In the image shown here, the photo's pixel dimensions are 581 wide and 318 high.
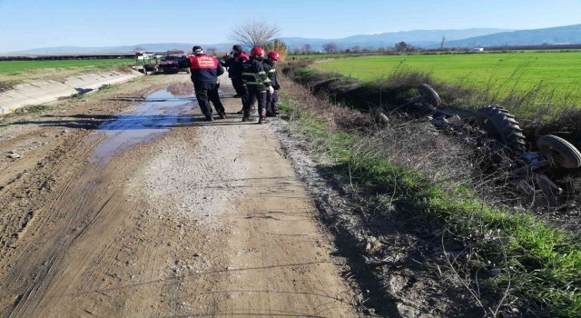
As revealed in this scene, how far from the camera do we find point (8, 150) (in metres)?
7.35

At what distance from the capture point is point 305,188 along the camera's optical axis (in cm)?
520

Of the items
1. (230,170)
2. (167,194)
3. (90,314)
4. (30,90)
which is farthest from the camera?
(30,90)

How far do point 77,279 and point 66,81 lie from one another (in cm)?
2169

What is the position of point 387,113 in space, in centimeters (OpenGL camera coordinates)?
(288, 137, -1116)

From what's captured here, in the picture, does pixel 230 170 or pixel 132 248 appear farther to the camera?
pixel 230 170

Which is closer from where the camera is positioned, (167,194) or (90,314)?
(90,314)

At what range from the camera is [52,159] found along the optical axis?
670 centimetres

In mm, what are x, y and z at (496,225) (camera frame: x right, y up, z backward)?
(1944, -631, -3541)

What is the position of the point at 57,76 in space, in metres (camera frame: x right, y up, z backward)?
(-13.43, 4.74, -21.59)

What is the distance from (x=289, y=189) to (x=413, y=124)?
371cm

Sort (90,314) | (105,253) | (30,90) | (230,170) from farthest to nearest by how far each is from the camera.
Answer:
1. (30,90)
2. (230,170)
3. (105,253)
4. (90,314)

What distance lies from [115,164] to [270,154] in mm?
2661

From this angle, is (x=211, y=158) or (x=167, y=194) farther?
(x=211, y=158)

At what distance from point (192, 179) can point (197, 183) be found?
0.62ft

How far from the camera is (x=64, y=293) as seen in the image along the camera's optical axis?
2971mm

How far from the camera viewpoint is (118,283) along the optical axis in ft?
10.1

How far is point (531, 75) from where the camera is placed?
55.2ft

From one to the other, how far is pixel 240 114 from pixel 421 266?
29.1 feet

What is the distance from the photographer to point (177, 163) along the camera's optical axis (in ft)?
20.8

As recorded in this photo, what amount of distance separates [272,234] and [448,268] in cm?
171

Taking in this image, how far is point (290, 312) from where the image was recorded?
2777 mm

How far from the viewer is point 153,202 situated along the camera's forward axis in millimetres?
4770
